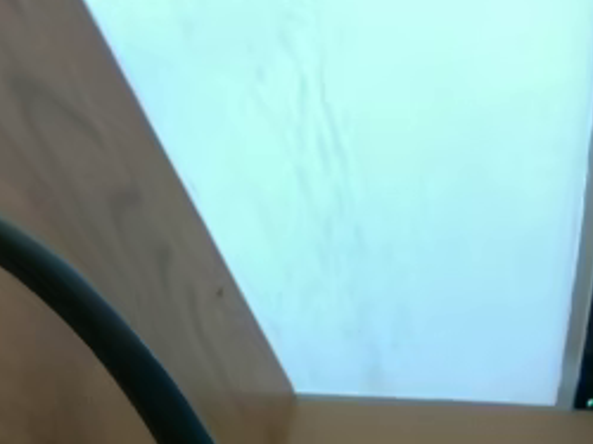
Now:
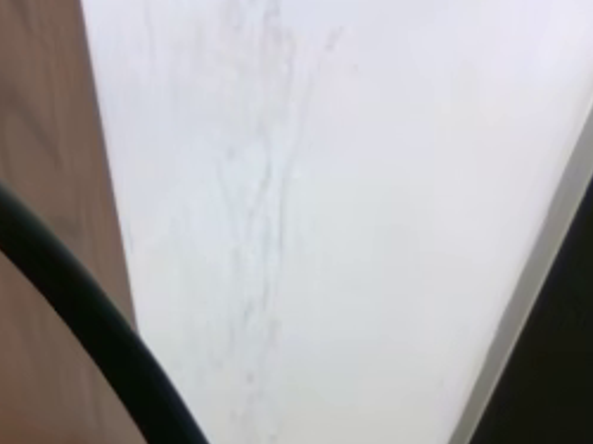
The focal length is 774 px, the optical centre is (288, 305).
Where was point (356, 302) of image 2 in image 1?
[432, 184]
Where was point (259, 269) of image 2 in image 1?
[326, 180]
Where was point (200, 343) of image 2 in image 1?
[293, 270]
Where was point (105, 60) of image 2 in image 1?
[110, 20]
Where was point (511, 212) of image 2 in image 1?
[564, 40]
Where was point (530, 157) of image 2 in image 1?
out of view
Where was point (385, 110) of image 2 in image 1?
out of view
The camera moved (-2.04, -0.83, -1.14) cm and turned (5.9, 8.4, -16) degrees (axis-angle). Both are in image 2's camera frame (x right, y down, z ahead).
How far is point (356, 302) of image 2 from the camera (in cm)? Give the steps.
Match in image 1: (432, 184)
Lens distortion: small
Corrected for the turn = (432, 184) rotated by (-5.9, -8.4, 16) degrees = (334, 293)
Parallax in x = 334 - 356 = -22 px
Pixels from centre = 334 - 288 = 46 px
Depth = (focal length * move right - pixels from centre * move ahead) / parallax = (774 * (-2.04) - 46 * (-1.14)) / (-22) = (-1578.96 - (-52.44)) / (-22) = -1526.52 / (-22) = 69.4 cm
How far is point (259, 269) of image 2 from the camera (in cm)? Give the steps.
Match in image 1: (326, 180)
Lens distortion: small
Corrected for the turn = (326, 180) rotated by (-5.9, -8.4, 16) degrees = (236, 259)
Parallax in x = 236 - 259 = -23 px
Pixels from centre = 236 - 288 = -52 px
Depth = (focal length * move right - pixels from centre * move ahead) / parallax = (774 * (-2.04) - (-52) * (-1.14)) / (-23) = (-1578.96 - 59.28) / (-23) = -1638.24 / (-23) = 71.2 cm
